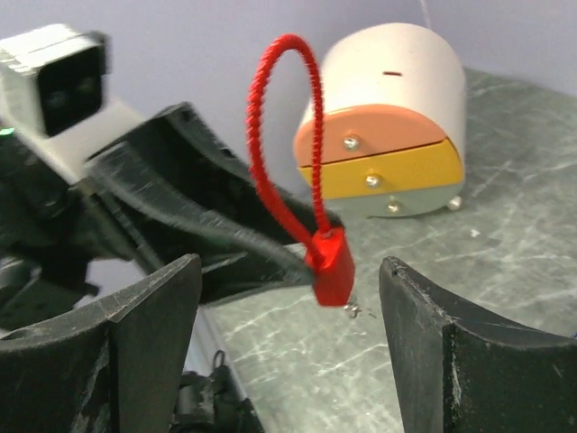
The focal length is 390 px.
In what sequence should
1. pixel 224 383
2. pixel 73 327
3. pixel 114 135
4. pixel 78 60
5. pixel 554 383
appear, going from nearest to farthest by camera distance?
pixel 554 383 < pixel 73 327 < pixel 78 60 < pixel 114 135 < pixel 224 383

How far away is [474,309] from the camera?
8.8 centimetres

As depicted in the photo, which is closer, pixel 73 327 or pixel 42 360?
pixel 42 360

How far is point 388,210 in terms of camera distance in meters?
0.625

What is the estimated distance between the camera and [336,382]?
568 mm

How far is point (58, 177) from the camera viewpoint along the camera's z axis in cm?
24.8

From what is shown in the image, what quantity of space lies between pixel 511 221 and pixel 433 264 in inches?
4.96

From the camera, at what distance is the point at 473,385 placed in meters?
0.065

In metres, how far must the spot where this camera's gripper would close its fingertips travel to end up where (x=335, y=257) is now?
0.055

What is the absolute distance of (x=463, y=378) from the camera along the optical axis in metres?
0.069

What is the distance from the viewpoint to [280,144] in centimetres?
75.2

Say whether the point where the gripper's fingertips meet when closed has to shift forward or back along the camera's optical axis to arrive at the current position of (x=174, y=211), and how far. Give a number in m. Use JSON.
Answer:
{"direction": "forward", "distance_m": 0.050}

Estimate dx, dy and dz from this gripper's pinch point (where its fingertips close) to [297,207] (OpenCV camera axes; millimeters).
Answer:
(5, -23, 71)

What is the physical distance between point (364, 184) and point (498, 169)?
22.2cm

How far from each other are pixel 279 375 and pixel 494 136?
20.77 inches

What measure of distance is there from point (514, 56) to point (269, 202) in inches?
26.30

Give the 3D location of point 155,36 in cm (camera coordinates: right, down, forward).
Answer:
(-19.2, -26.1, 57.1)

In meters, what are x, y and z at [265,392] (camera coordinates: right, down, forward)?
(-0.036, 0.282, 0.627)

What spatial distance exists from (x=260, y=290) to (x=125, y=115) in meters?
0.126

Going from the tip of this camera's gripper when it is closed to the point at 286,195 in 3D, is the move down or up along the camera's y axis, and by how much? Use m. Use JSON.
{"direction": "up", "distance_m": 0.030}

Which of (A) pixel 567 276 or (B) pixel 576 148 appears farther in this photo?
(B) pixel 576 148

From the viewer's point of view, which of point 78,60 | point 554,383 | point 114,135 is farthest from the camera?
point 114,135

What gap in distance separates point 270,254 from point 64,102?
0.125m

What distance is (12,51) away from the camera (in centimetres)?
17.8

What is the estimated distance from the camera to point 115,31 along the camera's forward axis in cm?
54.6

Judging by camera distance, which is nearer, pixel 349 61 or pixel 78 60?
pixel 78 60

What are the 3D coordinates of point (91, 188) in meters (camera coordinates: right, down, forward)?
(-0.101, -0.015, 0.204)
